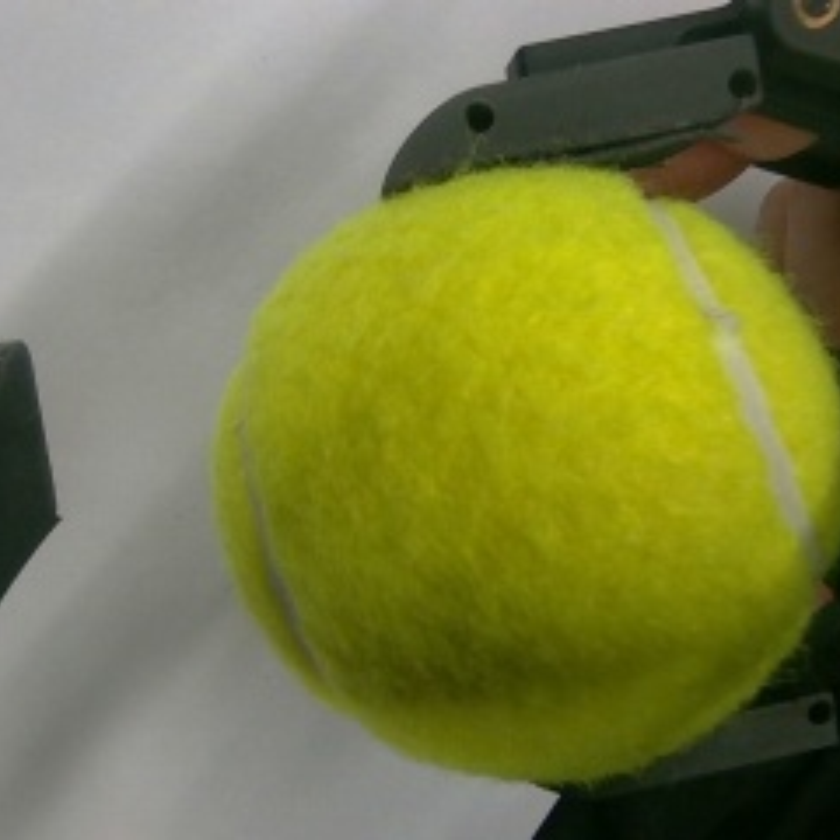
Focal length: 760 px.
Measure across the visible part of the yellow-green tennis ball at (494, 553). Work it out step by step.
Real size: about 5.7 cm
Edges: (406, 752), (650, 201)
Size in pixels = sqrt((650 - 406)^2 + (752 - 201)^2) = 603 px
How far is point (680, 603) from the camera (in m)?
0.06
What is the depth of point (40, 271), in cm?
15.1
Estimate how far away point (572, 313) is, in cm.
6.2
